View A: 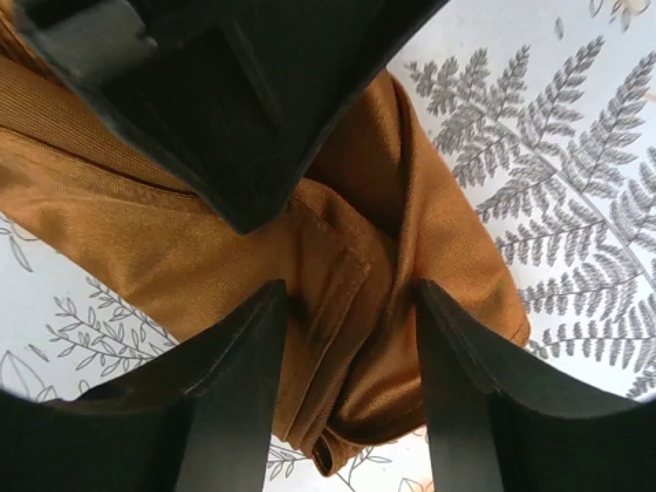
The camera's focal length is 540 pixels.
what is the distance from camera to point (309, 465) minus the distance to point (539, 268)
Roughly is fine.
0.03 m
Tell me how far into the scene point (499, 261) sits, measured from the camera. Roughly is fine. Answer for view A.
0.16 m
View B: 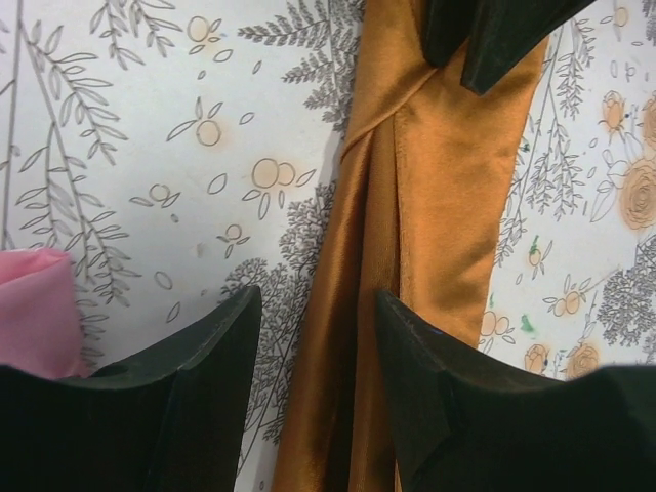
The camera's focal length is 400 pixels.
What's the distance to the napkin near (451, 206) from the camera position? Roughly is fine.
0.17 m
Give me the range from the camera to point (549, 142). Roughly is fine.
0.20 m
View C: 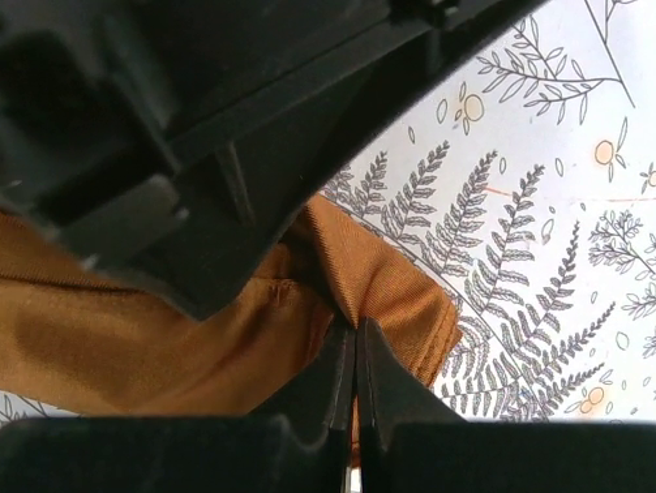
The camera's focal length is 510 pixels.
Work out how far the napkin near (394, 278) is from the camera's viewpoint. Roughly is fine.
0.16 m
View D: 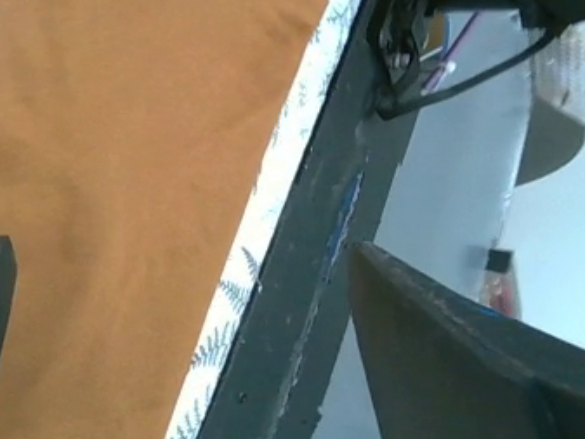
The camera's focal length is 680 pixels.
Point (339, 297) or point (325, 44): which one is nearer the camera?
point (325, 44)
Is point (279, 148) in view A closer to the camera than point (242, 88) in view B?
yes
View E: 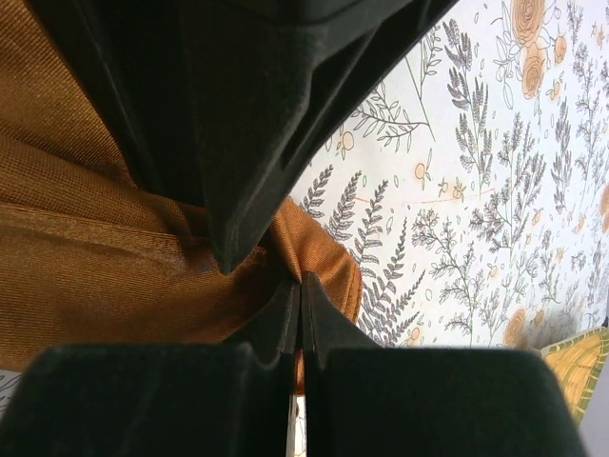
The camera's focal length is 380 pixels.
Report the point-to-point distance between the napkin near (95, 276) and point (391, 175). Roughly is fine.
0.14 m
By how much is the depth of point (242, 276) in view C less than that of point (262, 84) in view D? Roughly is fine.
0.16 m
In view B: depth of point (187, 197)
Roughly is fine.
0.14 m
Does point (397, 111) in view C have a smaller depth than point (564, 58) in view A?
yes
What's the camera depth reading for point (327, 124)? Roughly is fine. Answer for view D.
0.38 m
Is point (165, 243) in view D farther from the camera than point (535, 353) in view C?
yes
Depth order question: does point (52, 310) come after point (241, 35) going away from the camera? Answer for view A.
yes
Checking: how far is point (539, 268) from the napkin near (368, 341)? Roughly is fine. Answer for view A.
0.06 m
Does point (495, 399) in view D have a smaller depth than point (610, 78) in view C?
yes
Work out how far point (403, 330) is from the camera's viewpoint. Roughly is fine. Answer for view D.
0.12 m
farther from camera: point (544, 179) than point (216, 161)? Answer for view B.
yes
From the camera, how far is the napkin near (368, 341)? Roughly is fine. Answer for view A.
0.15 m
